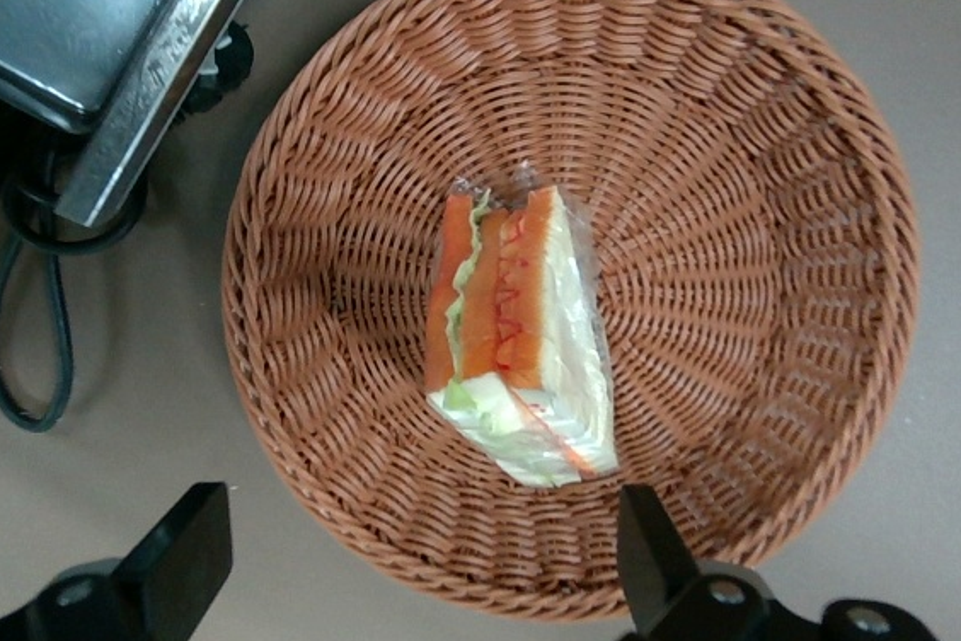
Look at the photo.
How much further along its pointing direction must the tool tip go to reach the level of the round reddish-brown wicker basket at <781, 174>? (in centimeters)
15.1 cm
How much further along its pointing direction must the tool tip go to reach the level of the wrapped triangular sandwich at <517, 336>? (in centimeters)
5.6 cm
